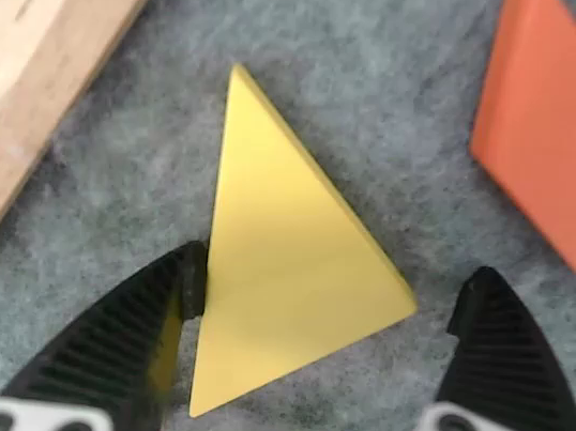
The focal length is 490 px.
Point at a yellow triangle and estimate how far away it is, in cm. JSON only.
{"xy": [303, 282], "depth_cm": 11.4}
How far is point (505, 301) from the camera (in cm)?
10.3
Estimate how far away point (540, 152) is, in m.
0.101
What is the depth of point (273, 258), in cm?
11.2
